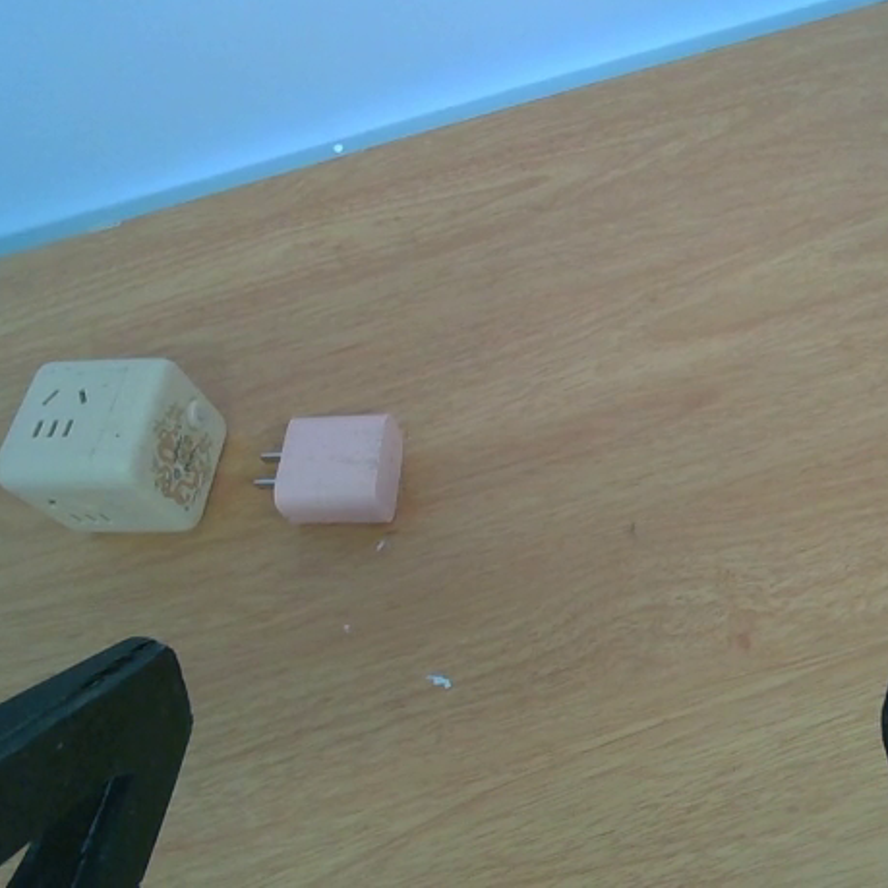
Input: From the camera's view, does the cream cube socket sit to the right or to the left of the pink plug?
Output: left
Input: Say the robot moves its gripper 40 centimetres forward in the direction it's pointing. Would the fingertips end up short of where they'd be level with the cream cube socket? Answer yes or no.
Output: no
